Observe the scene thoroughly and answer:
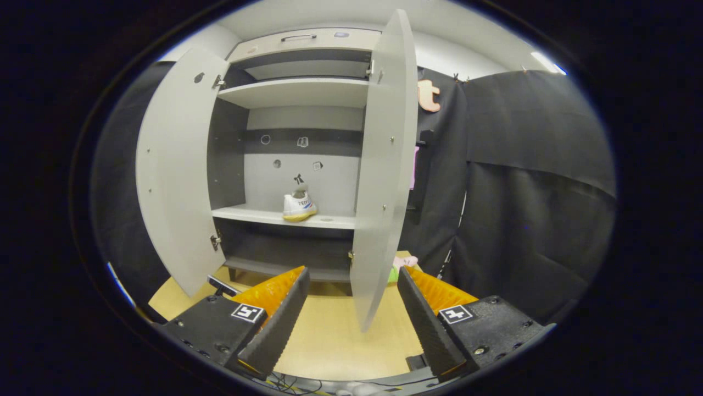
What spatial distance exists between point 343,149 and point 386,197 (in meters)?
0.527

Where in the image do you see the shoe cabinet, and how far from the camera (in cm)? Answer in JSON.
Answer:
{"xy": [296, 165], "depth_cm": 69.0}

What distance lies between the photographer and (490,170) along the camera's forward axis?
0.777 meters

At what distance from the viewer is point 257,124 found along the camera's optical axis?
0.615 meters

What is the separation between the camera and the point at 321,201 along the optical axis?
2.437ft

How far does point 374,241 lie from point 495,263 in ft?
3.419

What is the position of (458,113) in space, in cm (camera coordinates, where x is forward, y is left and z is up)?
(83.8, -67.8, 64.5)

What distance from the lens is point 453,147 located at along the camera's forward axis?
3.013 ft

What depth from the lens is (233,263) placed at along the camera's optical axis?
46.1 centimetres

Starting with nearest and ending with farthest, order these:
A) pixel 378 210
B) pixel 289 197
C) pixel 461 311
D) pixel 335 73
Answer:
pixel 461 311, pixel 378 210, pixel 289 197, pixel 335 73

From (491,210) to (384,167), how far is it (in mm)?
975

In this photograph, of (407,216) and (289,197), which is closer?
(289,197)

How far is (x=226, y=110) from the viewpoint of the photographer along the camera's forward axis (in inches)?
15.97

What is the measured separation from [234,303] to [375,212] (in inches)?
9.34

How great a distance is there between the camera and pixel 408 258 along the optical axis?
2.596 feet

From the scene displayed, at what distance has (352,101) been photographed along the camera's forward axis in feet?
1.777

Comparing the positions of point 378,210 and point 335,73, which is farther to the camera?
point 335,73

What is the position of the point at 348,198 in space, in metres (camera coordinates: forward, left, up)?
(0.751, 0.018, 0.018)
